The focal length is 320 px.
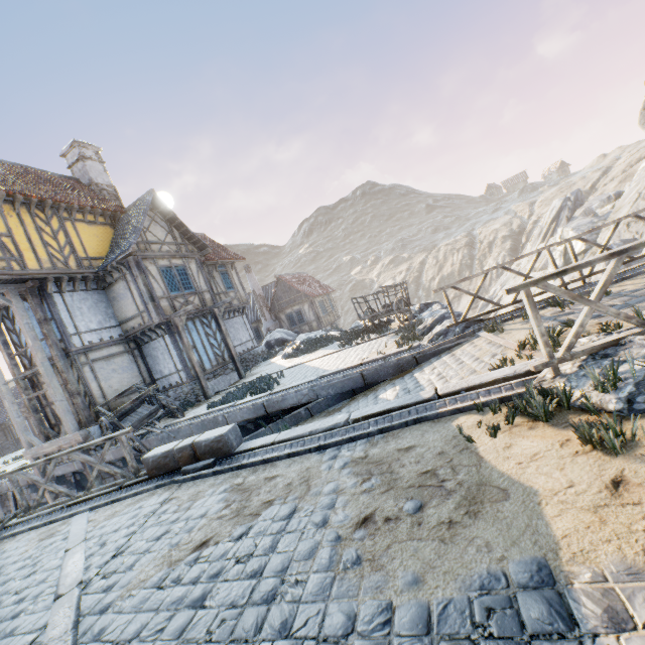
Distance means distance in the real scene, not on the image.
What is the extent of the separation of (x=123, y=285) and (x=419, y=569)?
15560 mm

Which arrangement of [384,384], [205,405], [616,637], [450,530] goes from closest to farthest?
[616,637], [450,530], [384,384], [205,405]

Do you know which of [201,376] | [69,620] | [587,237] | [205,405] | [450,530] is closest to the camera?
[450,530]

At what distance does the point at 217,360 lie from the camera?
16.3 m

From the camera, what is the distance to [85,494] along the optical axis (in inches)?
266

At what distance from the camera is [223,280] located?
2038 cm

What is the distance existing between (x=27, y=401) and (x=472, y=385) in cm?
1673

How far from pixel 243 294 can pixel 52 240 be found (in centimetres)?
1052

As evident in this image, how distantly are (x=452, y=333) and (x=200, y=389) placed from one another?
1149cm

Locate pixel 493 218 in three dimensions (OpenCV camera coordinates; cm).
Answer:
(3416, -2086, 6450)

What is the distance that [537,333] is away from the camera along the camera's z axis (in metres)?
3.91

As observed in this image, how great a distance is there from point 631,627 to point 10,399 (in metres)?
17.8

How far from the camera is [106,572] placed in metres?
3.89

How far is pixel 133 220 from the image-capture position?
14.8 m

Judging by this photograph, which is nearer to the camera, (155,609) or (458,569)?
(458,569)

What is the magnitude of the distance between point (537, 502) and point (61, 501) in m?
8.77

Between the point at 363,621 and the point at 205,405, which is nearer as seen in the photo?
the point at 363,621

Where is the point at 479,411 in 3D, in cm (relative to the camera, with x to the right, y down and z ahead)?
(201, 115, 414)

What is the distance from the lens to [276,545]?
3.17 metres

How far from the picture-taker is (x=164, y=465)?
6.23 meters

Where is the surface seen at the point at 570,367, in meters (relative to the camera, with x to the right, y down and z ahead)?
(3.00, 0.54, 3.90)

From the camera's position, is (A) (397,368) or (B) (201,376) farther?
(B) (201,376)

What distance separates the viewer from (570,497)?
7.92 feet
